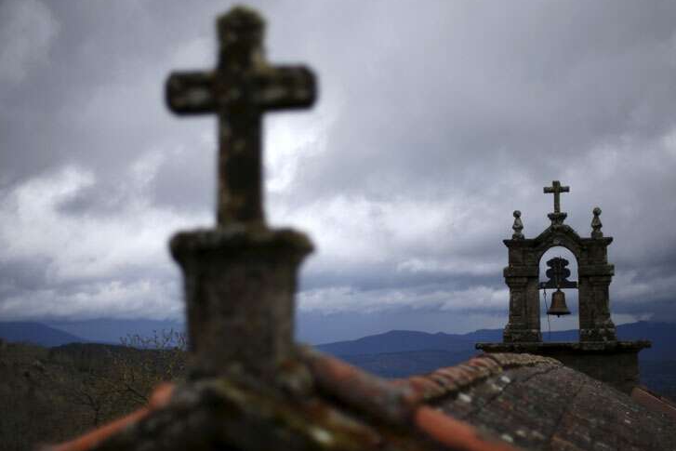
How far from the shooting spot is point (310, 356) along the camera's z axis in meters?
2.97

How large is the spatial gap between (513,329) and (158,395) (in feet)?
42.7

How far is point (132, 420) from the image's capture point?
3.10m

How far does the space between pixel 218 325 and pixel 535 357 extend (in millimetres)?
9167

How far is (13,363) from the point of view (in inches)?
1999

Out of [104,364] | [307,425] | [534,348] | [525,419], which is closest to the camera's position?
[307,425]

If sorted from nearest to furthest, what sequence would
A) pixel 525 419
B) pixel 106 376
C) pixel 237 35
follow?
pixel 237 35
pixel 525 419
pixel 106 376

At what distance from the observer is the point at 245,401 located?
2.63m

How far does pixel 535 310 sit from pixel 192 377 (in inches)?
542

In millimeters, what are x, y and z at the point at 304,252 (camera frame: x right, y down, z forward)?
(-154, 124, 2972)

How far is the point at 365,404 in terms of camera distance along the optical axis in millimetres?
2864

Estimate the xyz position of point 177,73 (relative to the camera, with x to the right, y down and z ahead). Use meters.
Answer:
(-0.80, -0.75, 3.22)

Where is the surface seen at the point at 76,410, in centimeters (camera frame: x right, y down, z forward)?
(-1669, 1181, 4118)

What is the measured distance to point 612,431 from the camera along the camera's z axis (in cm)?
688

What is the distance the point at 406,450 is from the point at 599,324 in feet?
45.6

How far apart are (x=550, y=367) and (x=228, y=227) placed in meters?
8.59

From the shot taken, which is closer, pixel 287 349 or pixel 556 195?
pixel 287 349

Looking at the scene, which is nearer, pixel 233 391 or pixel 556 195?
pixel 233 391

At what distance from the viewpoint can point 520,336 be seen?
602 inches

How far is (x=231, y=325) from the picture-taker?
2796 mm

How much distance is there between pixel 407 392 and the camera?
9.51ft

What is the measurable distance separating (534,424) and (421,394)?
180cm
